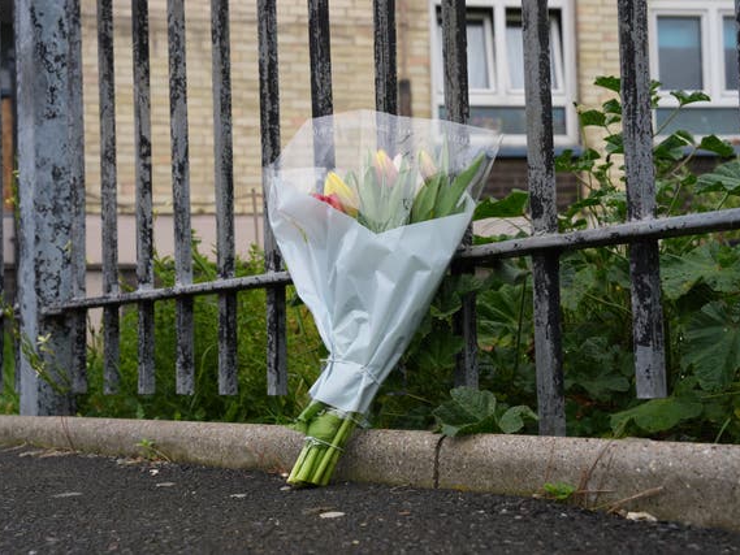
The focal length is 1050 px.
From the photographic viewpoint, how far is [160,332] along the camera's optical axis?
3.47 m

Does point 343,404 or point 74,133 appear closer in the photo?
point 343,404

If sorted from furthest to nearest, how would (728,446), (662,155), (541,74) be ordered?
1. (662,155)
2. (541,74)
3. (728,446)

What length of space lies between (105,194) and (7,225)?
6.38m

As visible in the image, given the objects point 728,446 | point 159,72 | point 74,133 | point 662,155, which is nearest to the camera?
point 728,446

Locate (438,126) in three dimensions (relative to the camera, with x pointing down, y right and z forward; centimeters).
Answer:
(-32, 14, 222)

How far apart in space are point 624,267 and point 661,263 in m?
0.10

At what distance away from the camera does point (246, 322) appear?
3.27 metres

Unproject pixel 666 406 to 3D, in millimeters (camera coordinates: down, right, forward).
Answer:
(235, 542, 1927)

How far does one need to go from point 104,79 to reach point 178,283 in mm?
844

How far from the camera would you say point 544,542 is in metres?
1.57

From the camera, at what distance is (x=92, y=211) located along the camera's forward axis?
9.18 metres

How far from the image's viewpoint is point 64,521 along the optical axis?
206cm

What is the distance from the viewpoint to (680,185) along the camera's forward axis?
2.26m

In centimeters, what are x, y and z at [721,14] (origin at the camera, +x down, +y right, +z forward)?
(-274, 366, 1100)

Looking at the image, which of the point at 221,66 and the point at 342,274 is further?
the point at 221,66

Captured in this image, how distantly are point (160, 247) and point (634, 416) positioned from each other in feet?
25.6

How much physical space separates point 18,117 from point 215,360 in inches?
48.4

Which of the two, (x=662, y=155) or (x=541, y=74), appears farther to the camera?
(x=662, y=155)

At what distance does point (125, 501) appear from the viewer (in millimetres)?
2220

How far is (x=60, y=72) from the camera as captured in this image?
3.68m

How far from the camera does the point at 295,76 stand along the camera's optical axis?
984cm

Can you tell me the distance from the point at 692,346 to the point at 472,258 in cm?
50
